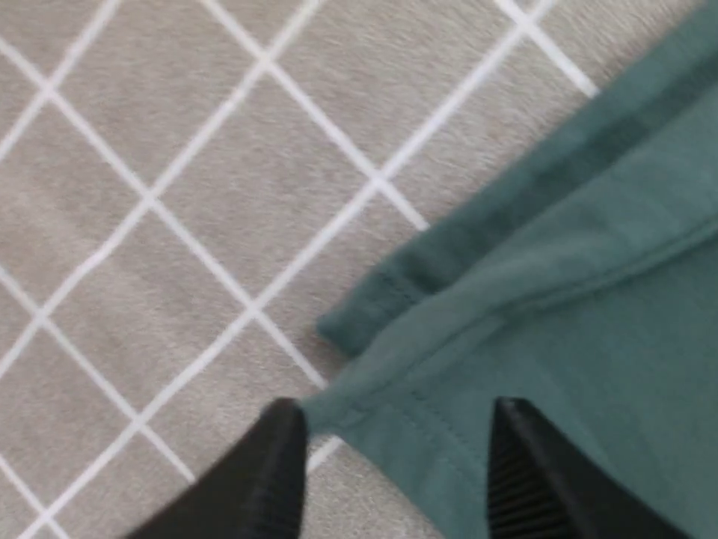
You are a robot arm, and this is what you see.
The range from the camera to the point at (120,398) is 19.1 cm.
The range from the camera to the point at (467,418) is 16.3 cm.
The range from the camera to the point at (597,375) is 15.3 cm.
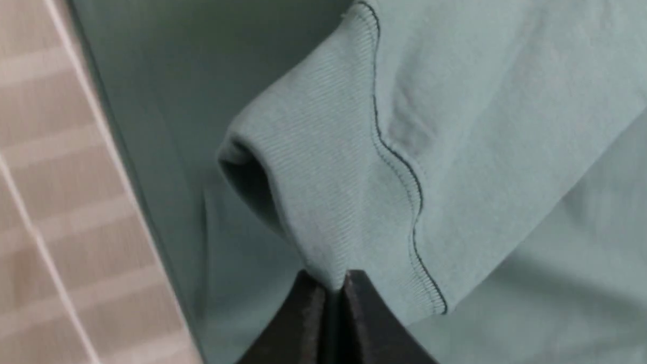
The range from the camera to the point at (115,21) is 21.9 cm.
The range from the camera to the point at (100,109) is 22.4 cm.
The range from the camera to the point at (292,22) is 23.3 cm.
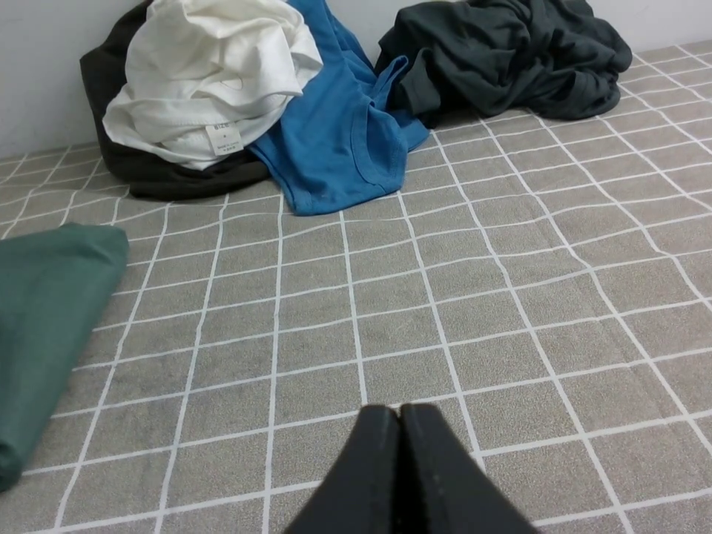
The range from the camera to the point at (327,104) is 60.0 cm.
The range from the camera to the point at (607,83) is 60.8 cm.
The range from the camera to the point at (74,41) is 71.5 cm.
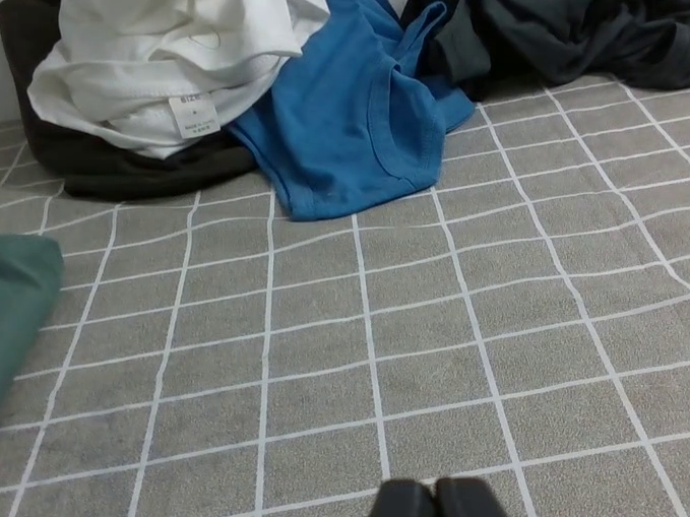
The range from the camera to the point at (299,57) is 60.9 cm.
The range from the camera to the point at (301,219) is 52.6 cm.
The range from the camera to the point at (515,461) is 33.3 cm.
